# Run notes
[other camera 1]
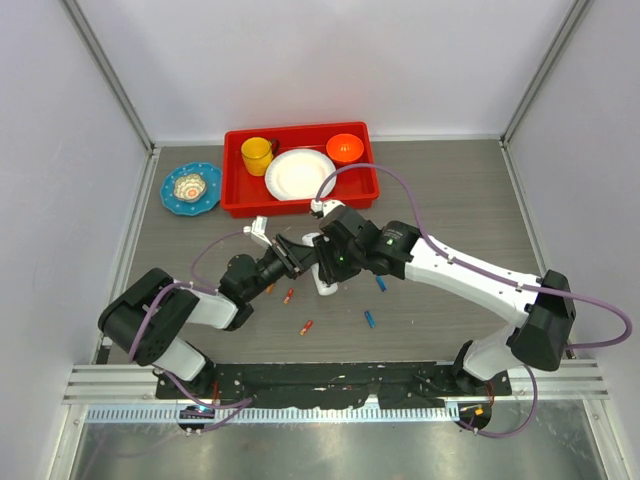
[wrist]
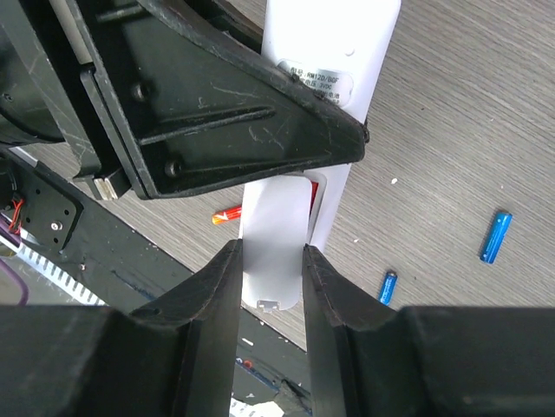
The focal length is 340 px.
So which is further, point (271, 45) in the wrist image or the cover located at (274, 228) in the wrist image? The cover located at (274, 228) in the wrist image
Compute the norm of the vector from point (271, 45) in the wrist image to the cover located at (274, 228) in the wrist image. 3 in
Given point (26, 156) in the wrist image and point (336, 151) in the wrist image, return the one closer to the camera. Point (336, 151) in the wrist image
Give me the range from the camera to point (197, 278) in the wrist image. 4 in
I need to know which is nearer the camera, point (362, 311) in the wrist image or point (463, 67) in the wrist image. Point (362, 311) in the wrist image
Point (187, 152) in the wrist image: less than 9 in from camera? Yes
